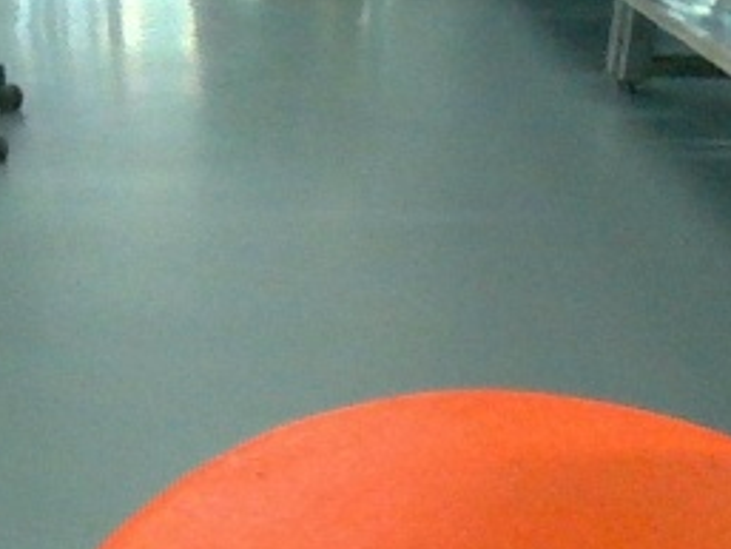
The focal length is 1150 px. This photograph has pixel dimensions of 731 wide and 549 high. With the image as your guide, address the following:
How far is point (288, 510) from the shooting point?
8.5cm

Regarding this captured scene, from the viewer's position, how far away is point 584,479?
0.285 feet

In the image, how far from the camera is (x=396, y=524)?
8.3 cm

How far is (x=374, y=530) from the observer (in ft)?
0.27

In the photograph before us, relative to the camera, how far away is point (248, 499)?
0.09 meters

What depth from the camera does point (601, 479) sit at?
0.09 metres
